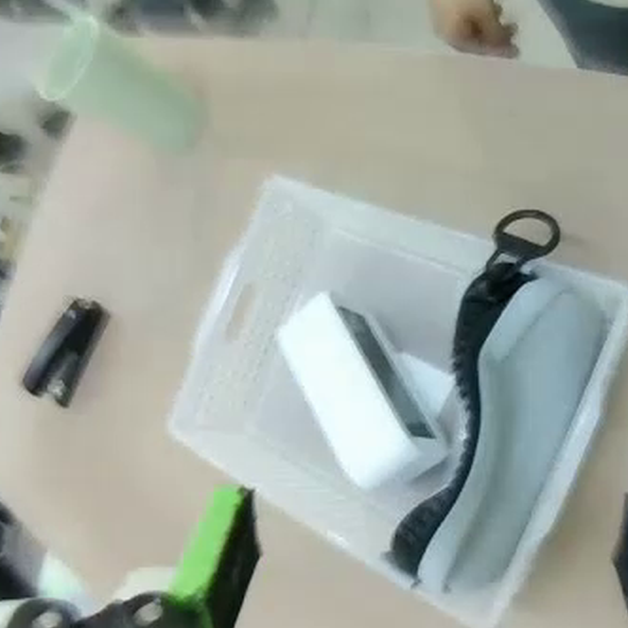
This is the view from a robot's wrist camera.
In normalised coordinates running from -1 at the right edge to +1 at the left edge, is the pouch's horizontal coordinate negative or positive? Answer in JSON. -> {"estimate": "negative"}
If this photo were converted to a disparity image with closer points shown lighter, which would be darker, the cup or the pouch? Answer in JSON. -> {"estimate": "the cup"}
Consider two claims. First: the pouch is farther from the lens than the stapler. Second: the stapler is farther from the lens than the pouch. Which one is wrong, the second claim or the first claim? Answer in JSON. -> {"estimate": "the first claim"}
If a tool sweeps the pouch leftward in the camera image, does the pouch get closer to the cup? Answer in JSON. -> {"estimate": "yes"}
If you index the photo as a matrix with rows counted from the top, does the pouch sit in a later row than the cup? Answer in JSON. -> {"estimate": "yes"}
